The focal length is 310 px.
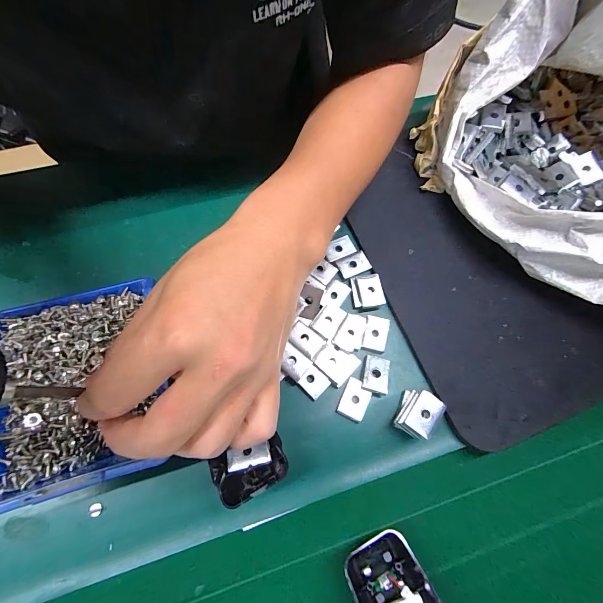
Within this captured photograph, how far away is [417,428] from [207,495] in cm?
15.4

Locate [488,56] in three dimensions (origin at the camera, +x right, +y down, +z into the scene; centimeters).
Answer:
(15.1, -19.7, 24.6)

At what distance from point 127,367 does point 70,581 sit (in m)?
0.18

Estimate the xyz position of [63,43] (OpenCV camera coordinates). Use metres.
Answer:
(-0.122, -0.132, 0.157)

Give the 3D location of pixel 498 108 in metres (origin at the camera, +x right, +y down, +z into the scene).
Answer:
(0.177, -0.174, 0.275)

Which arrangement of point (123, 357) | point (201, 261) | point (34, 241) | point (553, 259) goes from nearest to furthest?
1. point (123, 357)
2. point (201, 261)
3. point (553, 259)
4. point (34, 241)

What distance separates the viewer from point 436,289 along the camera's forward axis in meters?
0.27

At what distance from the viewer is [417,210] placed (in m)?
0.30

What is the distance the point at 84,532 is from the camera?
200 mm

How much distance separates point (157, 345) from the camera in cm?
11.7

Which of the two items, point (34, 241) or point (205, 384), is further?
point (34, 241)

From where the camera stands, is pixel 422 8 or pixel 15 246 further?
pixel 15 246

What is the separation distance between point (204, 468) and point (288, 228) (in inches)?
7.15

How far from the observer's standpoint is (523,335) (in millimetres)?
254

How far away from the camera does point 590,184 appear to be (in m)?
0.28

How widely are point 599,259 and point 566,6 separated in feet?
0.61

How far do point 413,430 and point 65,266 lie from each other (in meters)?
0.31

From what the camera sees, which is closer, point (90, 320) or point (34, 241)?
point (90, 320)

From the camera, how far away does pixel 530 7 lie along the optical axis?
0.23m

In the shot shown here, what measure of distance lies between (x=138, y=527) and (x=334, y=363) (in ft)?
0.57

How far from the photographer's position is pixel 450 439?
225 millimetres

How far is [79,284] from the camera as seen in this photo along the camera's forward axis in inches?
10.40

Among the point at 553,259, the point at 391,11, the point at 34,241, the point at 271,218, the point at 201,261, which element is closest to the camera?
the point at 201,261
